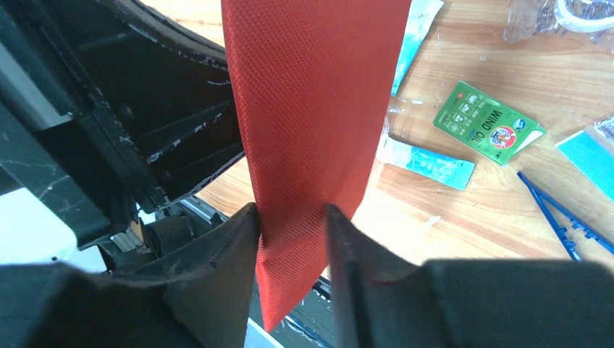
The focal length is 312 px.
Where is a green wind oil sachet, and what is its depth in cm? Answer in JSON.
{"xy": [488, 122], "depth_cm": 21.0}
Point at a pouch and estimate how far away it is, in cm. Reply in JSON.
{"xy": [312, 109], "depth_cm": 11.6}
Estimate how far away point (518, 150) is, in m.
0.204
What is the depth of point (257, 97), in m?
0.097
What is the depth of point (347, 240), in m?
0.095
